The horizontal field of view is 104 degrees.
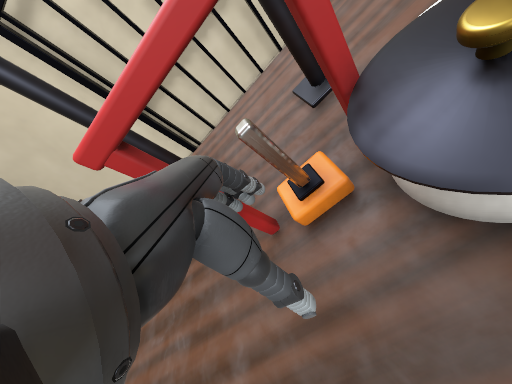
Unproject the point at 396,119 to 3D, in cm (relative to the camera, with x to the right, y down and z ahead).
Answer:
(10.9, -5.6, 15.5)

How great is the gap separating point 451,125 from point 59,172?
237.7cm

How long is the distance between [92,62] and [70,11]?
246 millimetres

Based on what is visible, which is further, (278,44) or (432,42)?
(278,44)

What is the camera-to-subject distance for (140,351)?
48.8 centimetres

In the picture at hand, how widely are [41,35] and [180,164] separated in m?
1.840

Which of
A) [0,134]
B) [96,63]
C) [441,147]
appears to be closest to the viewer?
[441,147]

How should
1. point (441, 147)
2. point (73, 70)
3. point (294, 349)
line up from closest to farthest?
point (441, 147)
point (294, 349)
point (73, 70)

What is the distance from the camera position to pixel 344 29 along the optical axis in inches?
18.20

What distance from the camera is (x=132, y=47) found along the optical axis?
51.44 inches

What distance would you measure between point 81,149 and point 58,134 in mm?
1933

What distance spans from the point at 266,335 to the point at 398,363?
167 mm

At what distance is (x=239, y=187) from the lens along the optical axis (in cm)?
15.1

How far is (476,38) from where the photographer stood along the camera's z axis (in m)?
0.112

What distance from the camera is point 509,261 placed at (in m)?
0.180

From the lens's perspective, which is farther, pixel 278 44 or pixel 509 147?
pixel 278 44

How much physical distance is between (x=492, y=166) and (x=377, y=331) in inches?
7.88

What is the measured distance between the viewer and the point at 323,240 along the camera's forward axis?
0.299 meters

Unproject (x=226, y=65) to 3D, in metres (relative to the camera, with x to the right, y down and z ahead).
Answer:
(-0.228, -0.976, 1.537)

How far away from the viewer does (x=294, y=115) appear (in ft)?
1.503

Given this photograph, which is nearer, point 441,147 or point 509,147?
point 509,147

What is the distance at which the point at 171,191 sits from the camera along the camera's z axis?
0.229 feet

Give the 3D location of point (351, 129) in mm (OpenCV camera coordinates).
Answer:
(88, -58, 184)
